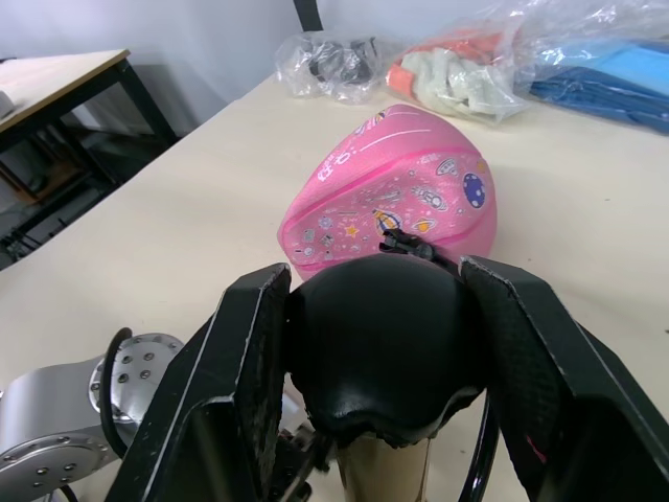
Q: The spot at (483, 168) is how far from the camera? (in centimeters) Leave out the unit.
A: 28.8
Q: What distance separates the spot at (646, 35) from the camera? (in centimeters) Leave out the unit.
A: 46.8
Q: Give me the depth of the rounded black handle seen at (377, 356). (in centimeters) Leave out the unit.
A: 7.4
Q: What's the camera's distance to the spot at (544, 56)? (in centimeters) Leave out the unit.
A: 48.7
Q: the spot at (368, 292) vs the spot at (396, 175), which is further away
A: spot at (396, 175)
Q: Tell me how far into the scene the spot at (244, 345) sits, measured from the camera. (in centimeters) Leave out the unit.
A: 6.3
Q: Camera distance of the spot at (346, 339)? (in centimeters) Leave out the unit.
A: 7.7
